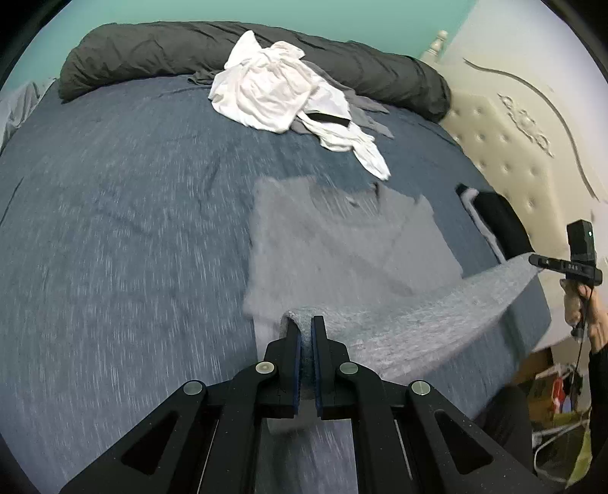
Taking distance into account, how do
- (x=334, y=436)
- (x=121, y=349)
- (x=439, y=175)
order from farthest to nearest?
(x=439, y=175) → (x=334, y=436) → (x=121, y=349)

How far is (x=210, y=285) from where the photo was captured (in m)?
0.290

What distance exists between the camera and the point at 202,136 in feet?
1.352

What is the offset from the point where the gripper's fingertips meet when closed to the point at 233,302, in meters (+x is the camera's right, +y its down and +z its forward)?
(-0.091, 0.020, 0.162)

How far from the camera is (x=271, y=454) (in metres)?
0.207

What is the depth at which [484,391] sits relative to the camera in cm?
32.7

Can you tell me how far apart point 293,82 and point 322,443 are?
0.732 metres

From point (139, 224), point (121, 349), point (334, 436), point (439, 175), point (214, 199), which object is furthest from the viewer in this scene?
point (439, 175)

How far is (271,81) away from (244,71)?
81 mm

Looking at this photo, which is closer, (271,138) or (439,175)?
(271,138)

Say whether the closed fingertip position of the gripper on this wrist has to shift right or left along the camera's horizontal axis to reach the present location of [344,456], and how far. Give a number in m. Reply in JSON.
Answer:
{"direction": "right", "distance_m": 0.053}

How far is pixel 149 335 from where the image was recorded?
230mm

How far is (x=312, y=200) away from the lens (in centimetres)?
40.4

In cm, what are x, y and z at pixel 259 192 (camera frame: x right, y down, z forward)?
(-7.5, -11.3, 37.6)

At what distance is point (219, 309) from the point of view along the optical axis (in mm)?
282

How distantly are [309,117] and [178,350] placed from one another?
0.593 meters

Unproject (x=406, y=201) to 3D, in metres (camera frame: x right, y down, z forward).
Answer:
(0.233, -0.134, 0.494)

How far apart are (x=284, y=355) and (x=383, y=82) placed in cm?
110.4

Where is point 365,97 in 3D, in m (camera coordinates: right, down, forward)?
(0.260, -0.700, 0.808)

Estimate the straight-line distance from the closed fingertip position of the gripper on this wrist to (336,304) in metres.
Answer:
0.200

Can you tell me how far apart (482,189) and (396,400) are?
3.435 feet

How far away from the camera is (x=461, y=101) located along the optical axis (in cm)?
77.7

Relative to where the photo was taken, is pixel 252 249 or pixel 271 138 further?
pixel 271 138

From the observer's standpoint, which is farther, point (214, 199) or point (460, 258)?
point (460, 258)

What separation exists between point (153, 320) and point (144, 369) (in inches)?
2.47

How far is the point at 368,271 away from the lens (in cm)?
36.5

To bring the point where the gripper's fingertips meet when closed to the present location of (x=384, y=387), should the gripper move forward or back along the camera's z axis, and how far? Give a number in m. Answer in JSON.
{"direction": "back", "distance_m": 0.059}
